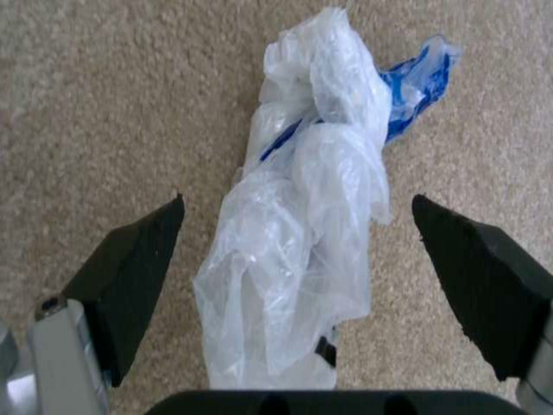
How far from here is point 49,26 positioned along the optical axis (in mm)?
117

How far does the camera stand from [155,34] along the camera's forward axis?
0.133 metres

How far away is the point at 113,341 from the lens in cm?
7.2

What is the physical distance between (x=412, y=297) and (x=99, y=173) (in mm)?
194

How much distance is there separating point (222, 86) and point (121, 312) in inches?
3.91

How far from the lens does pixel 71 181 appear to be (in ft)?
0.391

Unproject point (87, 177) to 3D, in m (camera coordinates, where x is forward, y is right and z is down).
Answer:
(0.121, -0.083, -0.009)

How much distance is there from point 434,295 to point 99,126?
220mm

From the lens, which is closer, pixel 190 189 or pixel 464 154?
pixel 190 189

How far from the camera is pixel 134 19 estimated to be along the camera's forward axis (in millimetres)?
129

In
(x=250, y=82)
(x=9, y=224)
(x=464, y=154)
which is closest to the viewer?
(x=9, y=224)

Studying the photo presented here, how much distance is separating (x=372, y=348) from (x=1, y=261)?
19.0 cm

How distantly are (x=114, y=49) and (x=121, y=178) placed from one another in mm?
44

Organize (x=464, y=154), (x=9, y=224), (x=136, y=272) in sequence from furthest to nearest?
(x=464, y=154) → (x=9, y=224) → (x=136, y=272)

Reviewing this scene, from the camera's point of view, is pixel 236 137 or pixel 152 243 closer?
pixel 152 243

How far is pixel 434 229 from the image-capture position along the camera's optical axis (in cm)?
11.2

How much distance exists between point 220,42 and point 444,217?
0.401ft

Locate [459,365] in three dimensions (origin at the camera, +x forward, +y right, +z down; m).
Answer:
(0.212, 0.140, 0.093)

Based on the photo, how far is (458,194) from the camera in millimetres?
215

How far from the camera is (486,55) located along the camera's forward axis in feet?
0.765

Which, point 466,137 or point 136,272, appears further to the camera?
point 466,137

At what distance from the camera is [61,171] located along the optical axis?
0.118m

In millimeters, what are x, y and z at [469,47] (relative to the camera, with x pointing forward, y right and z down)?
(224, 156, -95)
